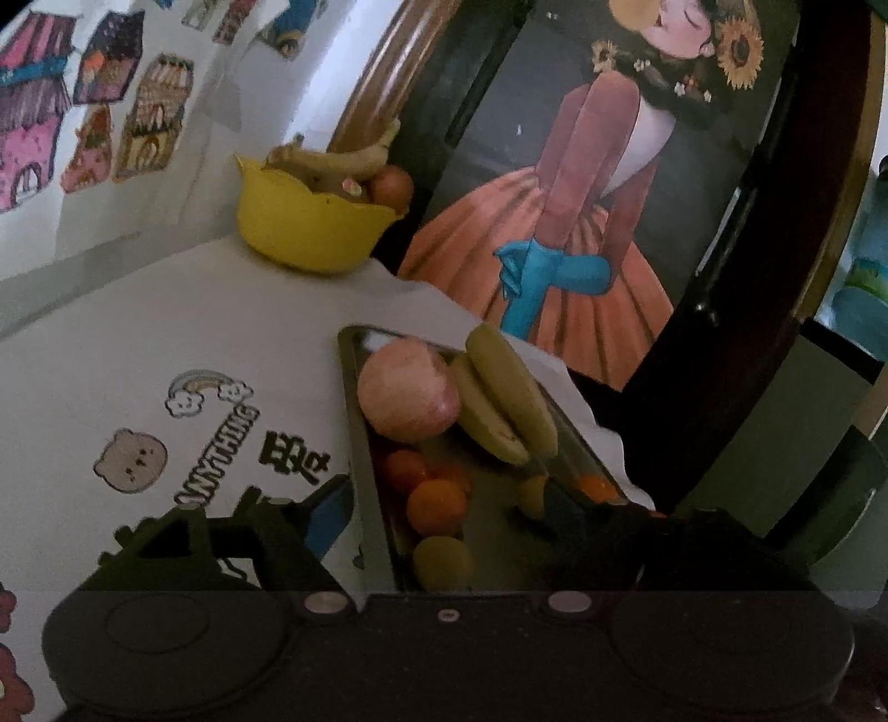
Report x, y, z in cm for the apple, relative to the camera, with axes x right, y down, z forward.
-2.1, 0.9, 23.3

